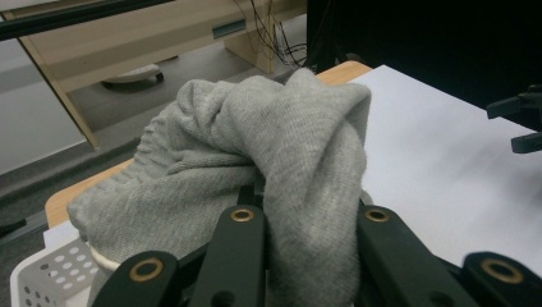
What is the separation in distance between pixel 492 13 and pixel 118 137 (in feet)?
5.881

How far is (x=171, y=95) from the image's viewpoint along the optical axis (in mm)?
1826

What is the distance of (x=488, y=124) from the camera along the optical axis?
550 mm

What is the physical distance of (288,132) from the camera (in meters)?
0.079

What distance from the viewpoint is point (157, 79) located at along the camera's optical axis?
196.2cm

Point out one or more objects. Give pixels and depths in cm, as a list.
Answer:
- grey garment (281, 147): 7.8 cm

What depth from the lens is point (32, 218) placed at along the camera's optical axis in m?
1.181

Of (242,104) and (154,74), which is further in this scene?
(154,74)

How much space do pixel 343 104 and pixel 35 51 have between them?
150.1 cm

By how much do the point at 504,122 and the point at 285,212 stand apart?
2.213 feet

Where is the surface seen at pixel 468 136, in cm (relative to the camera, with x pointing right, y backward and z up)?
(38.0, -53.0, 3.4)

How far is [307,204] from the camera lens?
0.242 ft

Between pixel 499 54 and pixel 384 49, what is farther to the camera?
pixel 384 49

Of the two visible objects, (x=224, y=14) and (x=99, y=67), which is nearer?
(x=99, y=67)

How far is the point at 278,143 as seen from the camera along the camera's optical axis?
0.081 m

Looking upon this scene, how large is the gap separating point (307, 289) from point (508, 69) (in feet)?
4.356

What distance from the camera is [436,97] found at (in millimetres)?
622

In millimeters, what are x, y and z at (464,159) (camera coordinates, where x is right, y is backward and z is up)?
(344, -489, -9)
